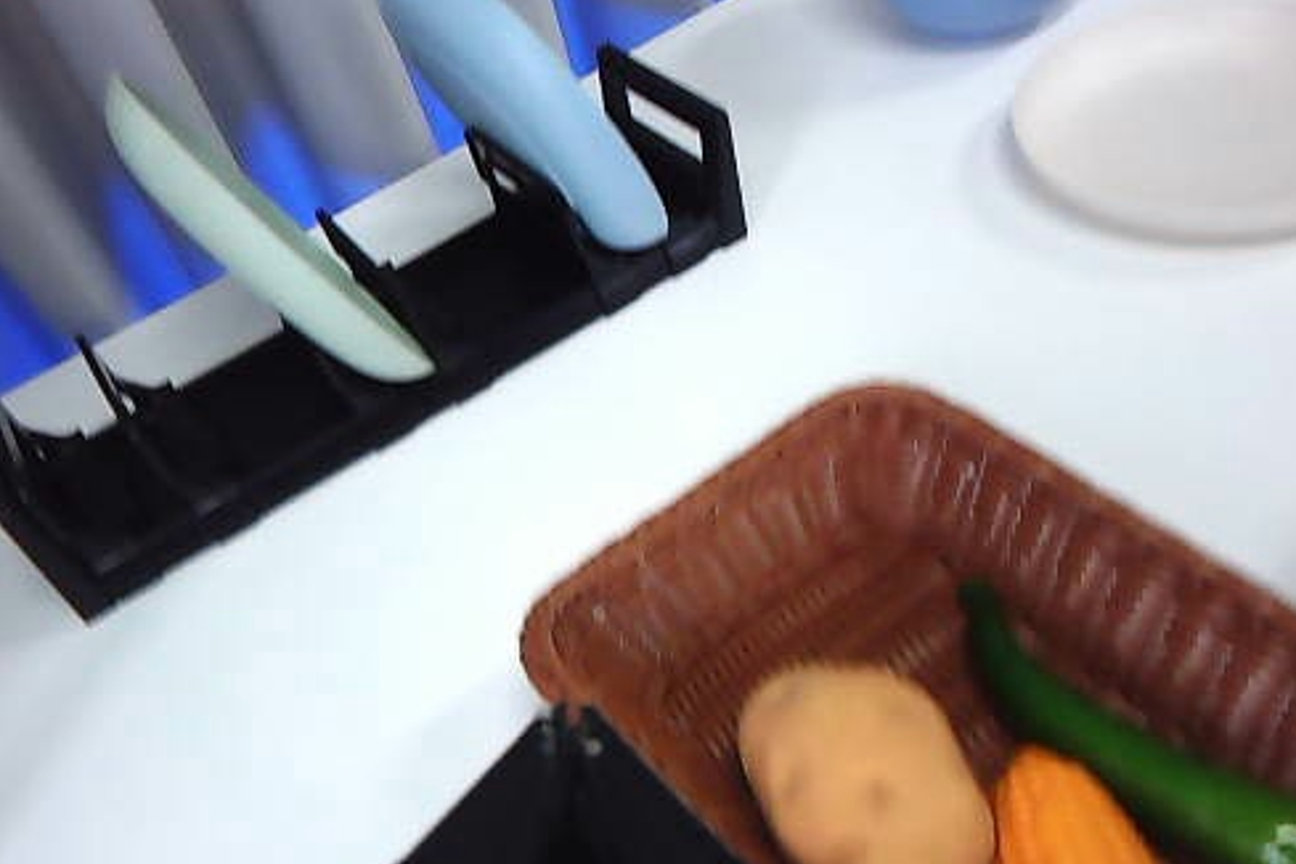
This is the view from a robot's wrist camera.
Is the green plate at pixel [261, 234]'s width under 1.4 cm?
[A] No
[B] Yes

[A] No

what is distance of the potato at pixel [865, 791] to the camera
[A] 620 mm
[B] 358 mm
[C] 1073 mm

[B] 358 mm

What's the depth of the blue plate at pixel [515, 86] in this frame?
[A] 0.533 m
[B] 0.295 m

[A] 0.533 m

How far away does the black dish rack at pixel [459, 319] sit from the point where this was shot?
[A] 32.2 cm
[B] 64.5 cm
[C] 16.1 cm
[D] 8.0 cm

[B] 64.5 cm

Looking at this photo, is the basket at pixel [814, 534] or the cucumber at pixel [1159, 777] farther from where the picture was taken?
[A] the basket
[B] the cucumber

[A] the basket

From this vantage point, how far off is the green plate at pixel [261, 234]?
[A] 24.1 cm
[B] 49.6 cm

[B] 49.6 cm

